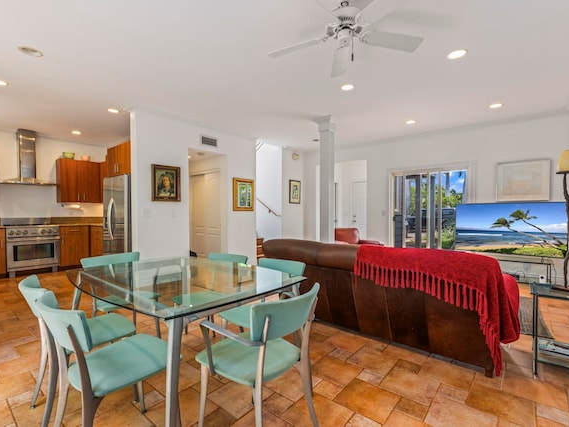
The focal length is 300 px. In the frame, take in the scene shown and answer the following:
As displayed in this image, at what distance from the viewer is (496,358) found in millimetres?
2003

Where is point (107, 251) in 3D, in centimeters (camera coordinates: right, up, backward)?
(-276, -59, -467)

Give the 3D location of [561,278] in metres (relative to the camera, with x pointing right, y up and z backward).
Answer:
(4.10, -0.96, -4.45)

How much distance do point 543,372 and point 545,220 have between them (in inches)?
119

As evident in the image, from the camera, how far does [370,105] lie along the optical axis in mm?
4115

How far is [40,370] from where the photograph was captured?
5.88ft

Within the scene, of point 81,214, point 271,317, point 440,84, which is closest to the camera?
point 271,317

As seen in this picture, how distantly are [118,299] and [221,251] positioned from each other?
3.81 meters

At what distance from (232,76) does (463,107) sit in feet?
10.6

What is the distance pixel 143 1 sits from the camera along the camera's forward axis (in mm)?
2033

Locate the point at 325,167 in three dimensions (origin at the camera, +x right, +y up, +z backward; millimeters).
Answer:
(659, 743, -4829)

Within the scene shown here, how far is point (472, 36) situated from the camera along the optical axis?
8.13 feet

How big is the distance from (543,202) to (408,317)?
360cm

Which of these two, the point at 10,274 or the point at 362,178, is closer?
the point at 10,274

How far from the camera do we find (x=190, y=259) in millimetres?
2938

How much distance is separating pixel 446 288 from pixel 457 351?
1.71 ft

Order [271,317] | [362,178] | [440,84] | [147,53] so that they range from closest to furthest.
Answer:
[271,317], [147,53], [440,84], [362,178]

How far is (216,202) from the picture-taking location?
5583mm

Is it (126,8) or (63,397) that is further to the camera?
(126,8)

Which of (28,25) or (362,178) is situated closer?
(28,25)

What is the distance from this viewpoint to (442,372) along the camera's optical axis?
2147 millimetres

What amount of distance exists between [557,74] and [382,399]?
3741 millimetres

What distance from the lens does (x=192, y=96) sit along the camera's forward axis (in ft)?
12.2
